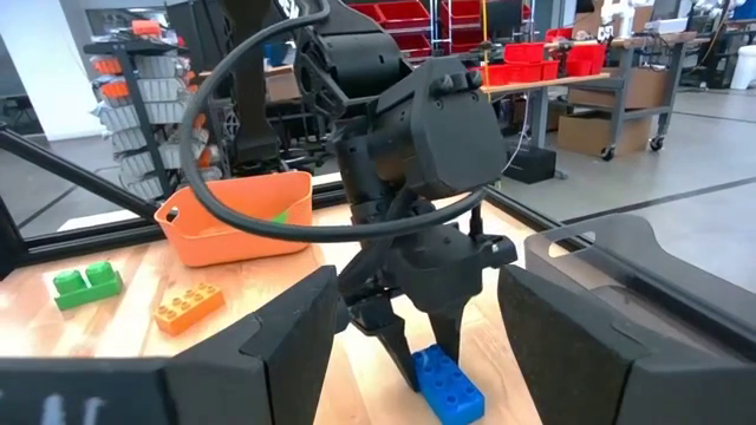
<question>For a person standing where the camera is and facing the same way, which hand, left or right, is nearer to the small green block at pixel 106,289?</question>
<answer>Left.</answer>
<question>Put a dot at the midpoint of the orange block at pixel 177,314 and the blue block at pixel 453,396: is the orange block at pixel 177,314 to the dot's left or right?</question>
<answer>Left.</answer>
<question>Moving the small green block at pixel 106,289 only sideways to close the gap with the blue block at pixel 453,396, does it go left or right?</question>
<answer>Right.</answer>
<question>Suppose a lens blur is added that grows stronger with distance from the camera. Which of the small green block at pixel 106,289 or the blue block at pixel 453,396 would be more blurred?</question>
<answer>The small green block.</answer>
<question>Raising the minimum range of a depth filter until one of the small green block at pixel 106,289 or the blue block at pixel 453,396 is dropped, which goes first?</question>
<answer>The blue block.</answer>
